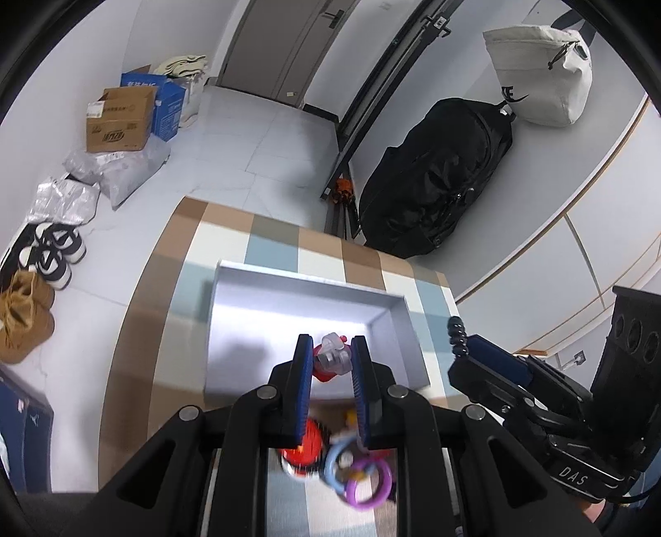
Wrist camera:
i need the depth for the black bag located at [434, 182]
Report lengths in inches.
I'd say 18.0 inches.
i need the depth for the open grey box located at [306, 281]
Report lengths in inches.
I'd say 8.4 inches.
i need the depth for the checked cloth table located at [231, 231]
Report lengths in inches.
I'd say 11.0 inches.
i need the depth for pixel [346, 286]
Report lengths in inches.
I'd say 8.9 inches.
